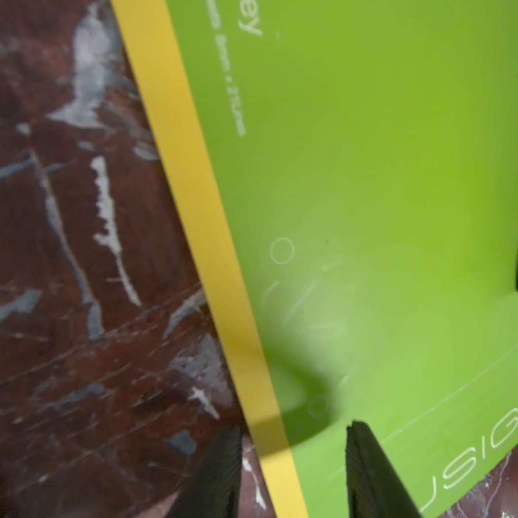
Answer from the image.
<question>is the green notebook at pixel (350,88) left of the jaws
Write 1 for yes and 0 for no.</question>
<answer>0</answer>
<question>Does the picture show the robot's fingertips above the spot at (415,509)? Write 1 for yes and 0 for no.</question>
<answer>1</answer>
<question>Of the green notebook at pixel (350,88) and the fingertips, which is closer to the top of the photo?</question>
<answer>the green notebook at pixel (350,88)</answer>
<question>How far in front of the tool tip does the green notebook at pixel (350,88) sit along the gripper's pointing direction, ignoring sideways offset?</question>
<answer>3.3cm</answer>
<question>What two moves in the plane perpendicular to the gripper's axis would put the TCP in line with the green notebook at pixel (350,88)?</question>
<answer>1.5cm to the right; 8.4cm up</answer>
